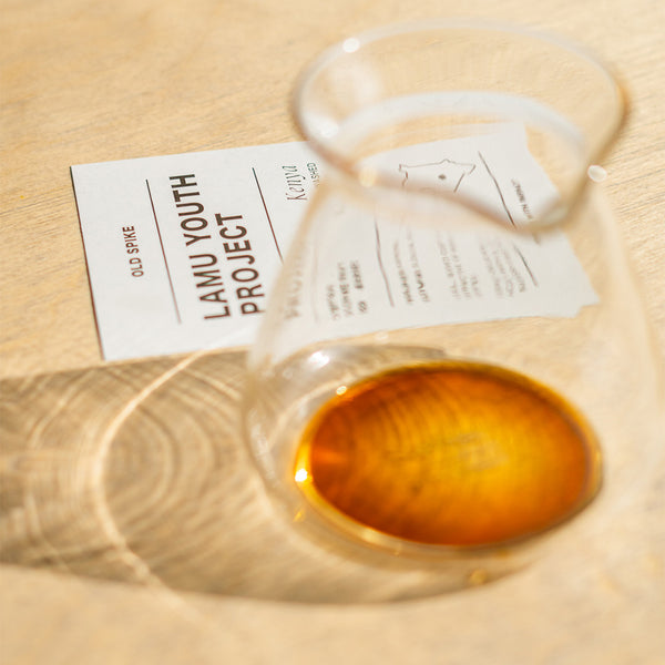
Need depth of the glass carafe located at (452, 305) from the camera. Use mm.

About 412 mm

How far away does the spot at (24, 459) sit from the point where this was shot, in mm?

About 379 mm

Depth to the white info card located at (245, 231), please. Use mm.

About 457 mm

What's the as-the-crow-flies distance from the white info card located at (245, 231) to the glass carafe located at (452, 305), in mm?

About 77 mm

Next: the spot at (544, 317) or the spot at (133, 98), which is closer to the camera?

The spot at (544, 317)

Estimate the distance between the camera and the spot at (462, 298). Use mm.

About 407 mm

